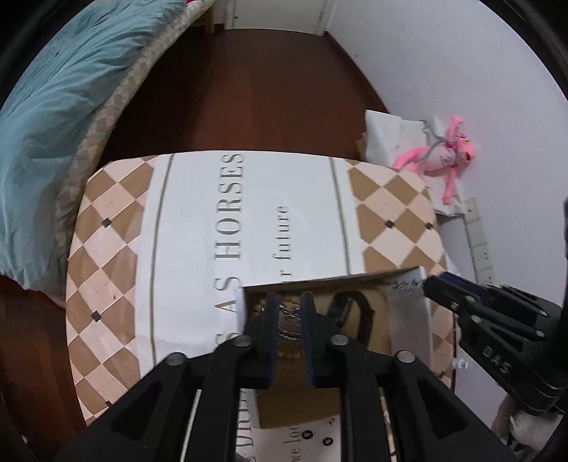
Looking through the camera, the spot at column 261, row 305 is about 21.4 cm away.
Along the camera's viewing axis, the spot at column 331, row 116 is 96.6 cm out.
Between the spot at column 261, row 146 and the spot at column 277, row 207, the greater distance from the camera belongs to the spot at column 261, row 146.
From the camera's viewpoint, the closer of the spot at column 176, row 386 and the spot at column 304, row 181 is the spot at column 176, row 386.
The range from the camera to the spot at column 208, row 338 is 20.2 cm.
